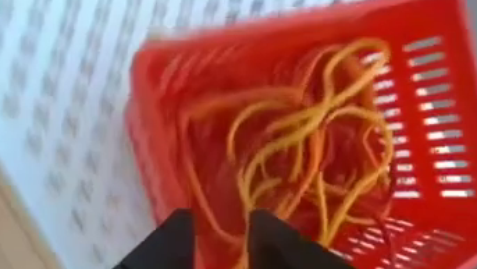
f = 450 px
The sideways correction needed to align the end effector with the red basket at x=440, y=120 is 0.103 m to the right.
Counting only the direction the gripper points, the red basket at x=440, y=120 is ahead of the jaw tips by 0.097 m.
